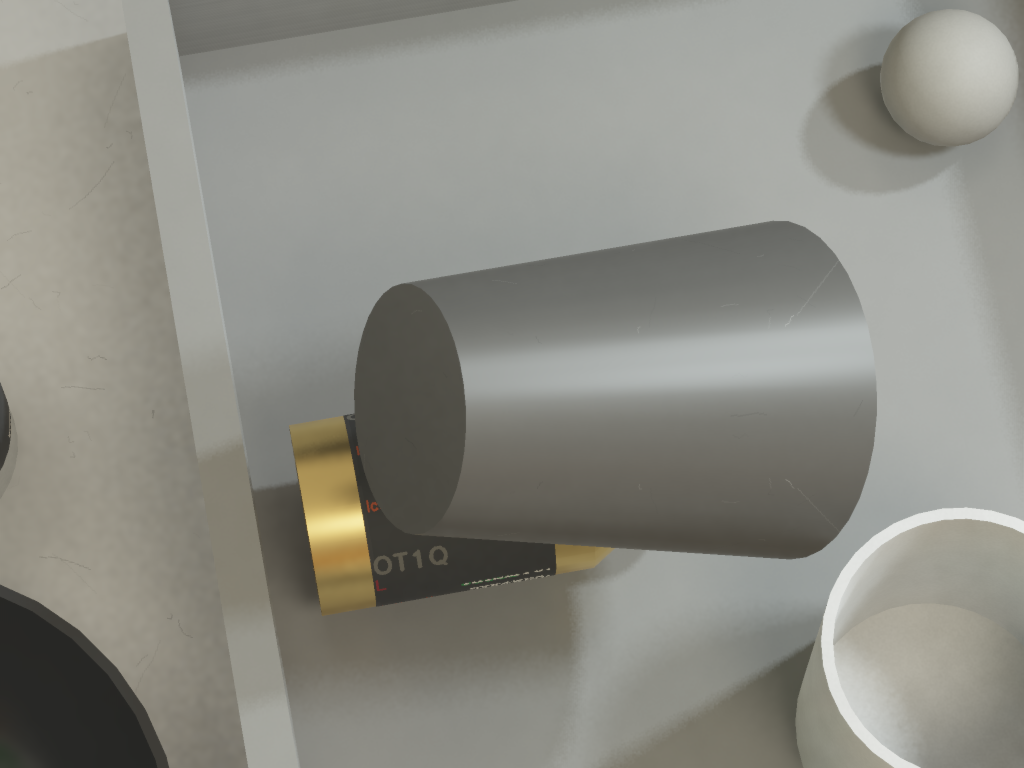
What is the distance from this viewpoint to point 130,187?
3.343ft

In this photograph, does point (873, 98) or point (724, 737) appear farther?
point (873, 98)

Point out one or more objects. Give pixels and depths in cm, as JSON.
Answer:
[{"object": "ball", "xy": [949, 77], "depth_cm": 98.8}]

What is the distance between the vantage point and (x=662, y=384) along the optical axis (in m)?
0.848

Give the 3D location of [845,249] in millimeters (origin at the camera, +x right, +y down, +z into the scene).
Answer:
(97, -39, 1010)

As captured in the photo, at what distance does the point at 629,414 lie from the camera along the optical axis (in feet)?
2.772

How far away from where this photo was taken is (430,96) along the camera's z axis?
1.026 m

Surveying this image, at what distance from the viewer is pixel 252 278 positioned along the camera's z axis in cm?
100.6

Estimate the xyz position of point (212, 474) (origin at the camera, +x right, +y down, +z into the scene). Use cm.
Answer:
(-7.8, 2.4, 90.9)

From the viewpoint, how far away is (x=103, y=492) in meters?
0.986

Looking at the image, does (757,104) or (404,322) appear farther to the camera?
(757,104)

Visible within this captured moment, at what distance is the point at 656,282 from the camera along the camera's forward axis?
2.827 ft

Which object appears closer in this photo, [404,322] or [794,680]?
[404,322]

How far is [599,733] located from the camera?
0.959 metres

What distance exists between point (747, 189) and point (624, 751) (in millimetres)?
173

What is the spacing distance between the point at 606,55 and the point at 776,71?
0.166 feet

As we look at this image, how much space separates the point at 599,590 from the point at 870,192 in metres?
0.146

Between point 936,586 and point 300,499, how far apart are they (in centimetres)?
18.0
